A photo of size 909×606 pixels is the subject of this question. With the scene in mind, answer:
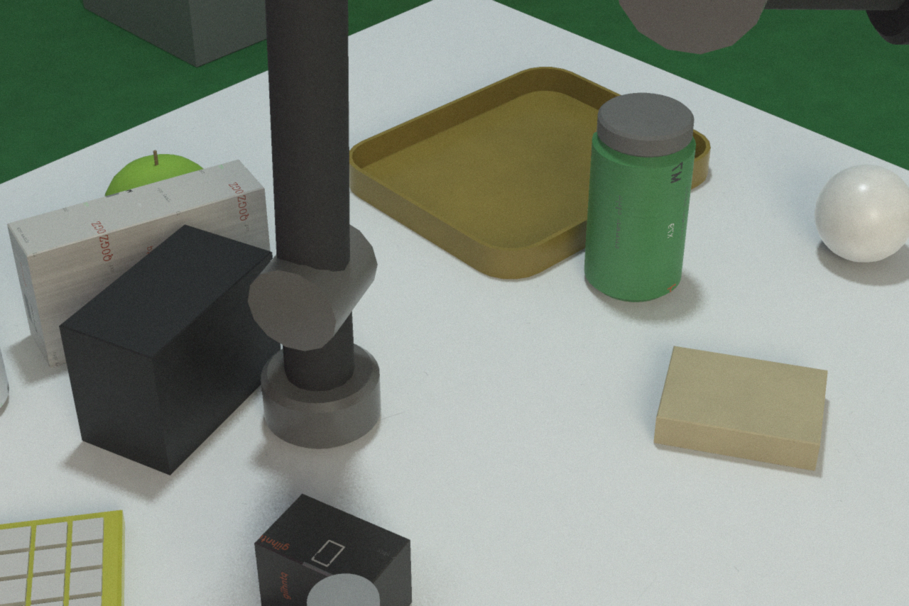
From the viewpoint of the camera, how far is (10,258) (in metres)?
1.019

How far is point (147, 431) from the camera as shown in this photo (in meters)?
0.828

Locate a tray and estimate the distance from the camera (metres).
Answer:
(496,171), 1.106 metres

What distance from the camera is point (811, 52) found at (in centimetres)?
273.0

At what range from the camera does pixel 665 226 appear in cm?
93.8

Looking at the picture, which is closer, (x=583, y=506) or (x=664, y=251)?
(x=583, y=506)

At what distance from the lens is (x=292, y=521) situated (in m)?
0.745

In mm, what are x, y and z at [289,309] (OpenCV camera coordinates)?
(-90, 4, 805)

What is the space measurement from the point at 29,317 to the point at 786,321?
19.17 inches

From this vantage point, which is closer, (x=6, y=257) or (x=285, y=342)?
(x=285, y=342)

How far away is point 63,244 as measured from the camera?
2.885 feet

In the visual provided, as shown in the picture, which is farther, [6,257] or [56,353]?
[6,257]

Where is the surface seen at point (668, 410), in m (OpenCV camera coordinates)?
(0.125, 0.063, 0.855)

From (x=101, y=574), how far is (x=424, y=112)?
54.4 cm

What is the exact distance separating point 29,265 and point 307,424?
19.4 cm

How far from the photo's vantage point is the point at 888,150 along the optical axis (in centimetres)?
243.9

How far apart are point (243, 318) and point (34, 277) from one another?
5.14 inches

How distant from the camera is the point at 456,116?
1.159 metres
